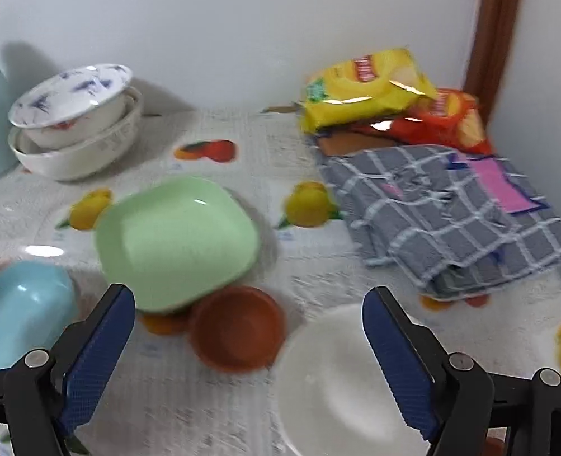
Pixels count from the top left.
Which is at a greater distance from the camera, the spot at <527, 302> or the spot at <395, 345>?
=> spot at <527, 302>
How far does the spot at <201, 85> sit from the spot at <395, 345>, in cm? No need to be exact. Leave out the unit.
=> 51
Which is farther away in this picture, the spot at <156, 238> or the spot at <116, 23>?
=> spot at <116, 23>
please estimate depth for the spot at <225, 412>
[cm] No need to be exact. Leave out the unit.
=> 23
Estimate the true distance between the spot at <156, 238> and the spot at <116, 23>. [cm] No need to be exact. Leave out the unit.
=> 34
